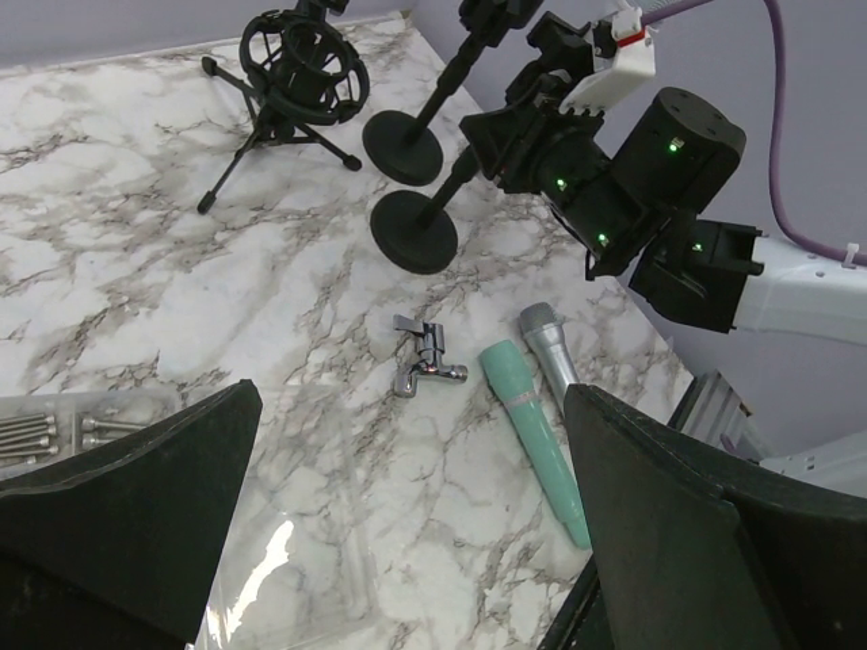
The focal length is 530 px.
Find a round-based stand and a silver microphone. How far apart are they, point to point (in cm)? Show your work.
Round-based stand: pixel (423, 251), depth ≈ 60.5 cm
Silver microphone: pixel (539, 321), depth ≈ 62.4 cm
Gap across the image ≈ 15.8 cm
Depth gap = 62.4 − 60.5 = 1.9 cm
Distance = √(gap across the image² + depth gap²) = √(15.8² + 1.9²) = 15.9 cm
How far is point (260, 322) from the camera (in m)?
0.489
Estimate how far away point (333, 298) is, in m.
0.539
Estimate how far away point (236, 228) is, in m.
0.516
